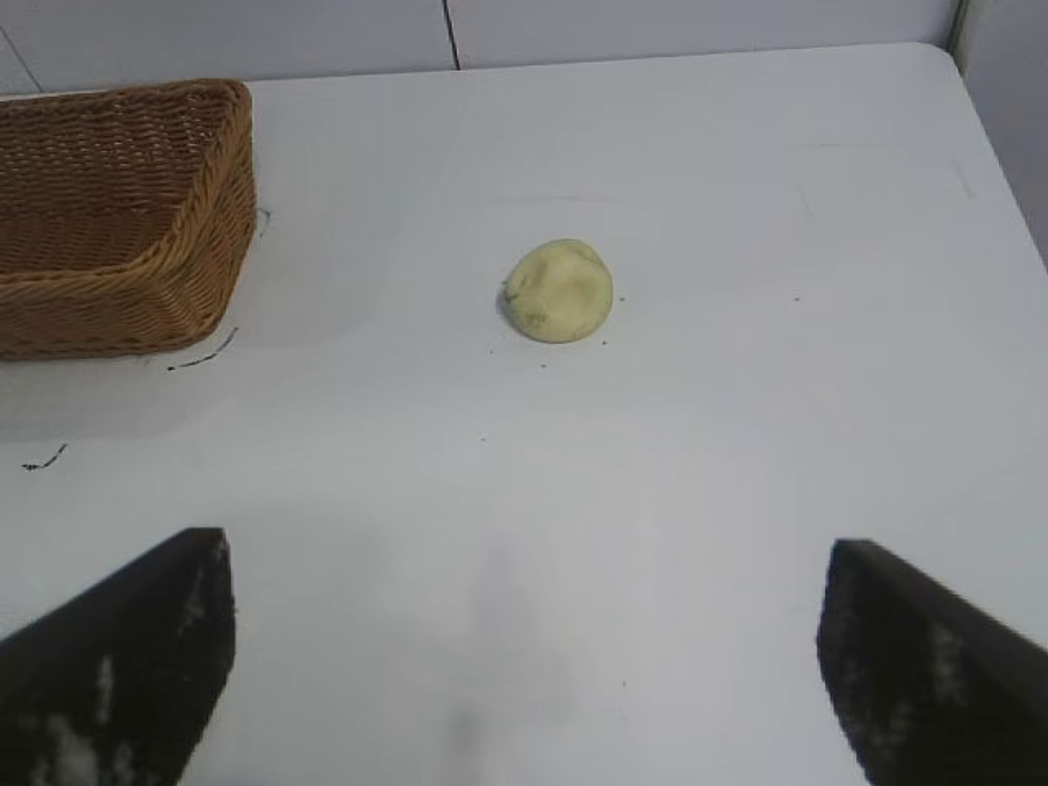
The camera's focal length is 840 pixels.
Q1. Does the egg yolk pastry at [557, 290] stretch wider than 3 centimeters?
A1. yep

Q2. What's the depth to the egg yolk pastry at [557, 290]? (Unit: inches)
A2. The egg yolk pastry at [557, 290] sits about 18.9 inches away.

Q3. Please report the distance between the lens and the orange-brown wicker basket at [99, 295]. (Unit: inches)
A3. Roughly 17.5 inches.

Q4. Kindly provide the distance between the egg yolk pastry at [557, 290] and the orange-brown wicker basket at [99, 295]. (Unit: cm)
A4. ~24.5 centimeters

